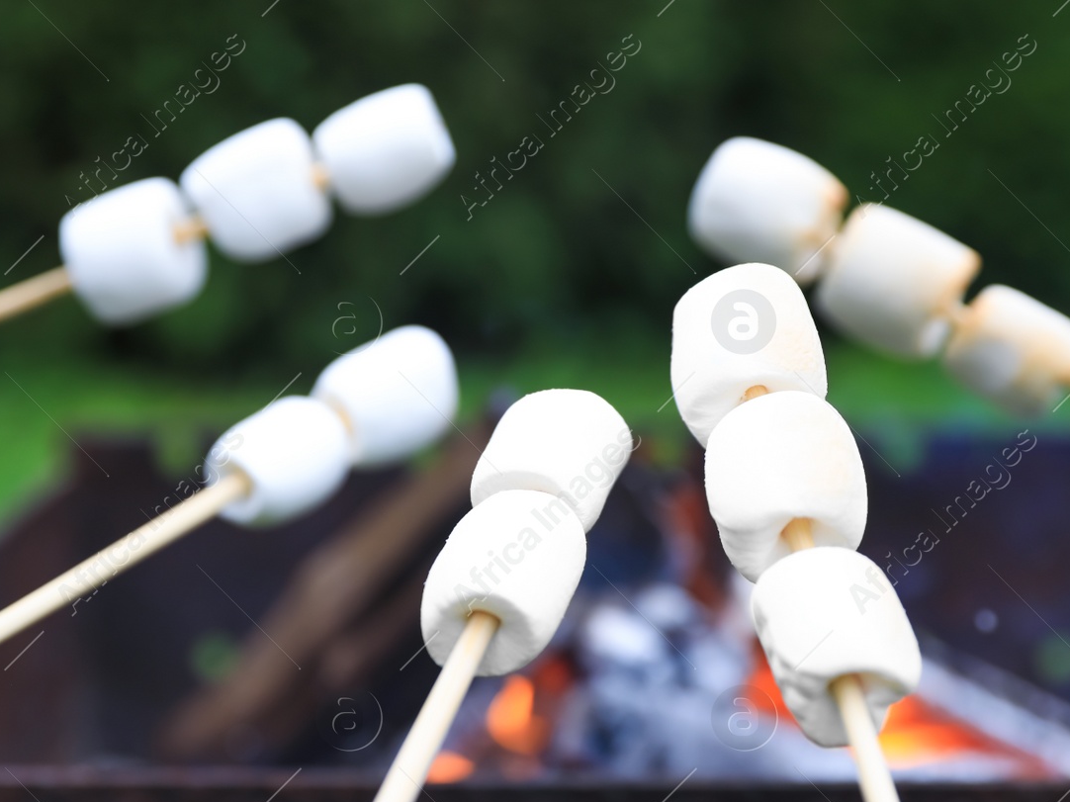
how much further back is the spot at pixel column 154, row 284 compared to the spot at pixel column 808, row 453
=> 10.4cm
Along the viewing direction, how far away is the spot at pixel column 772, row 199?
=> 40.0cm
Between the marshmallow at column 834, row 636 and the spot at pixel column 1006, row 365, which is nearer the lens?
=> The marshmallow at column 834, row 636
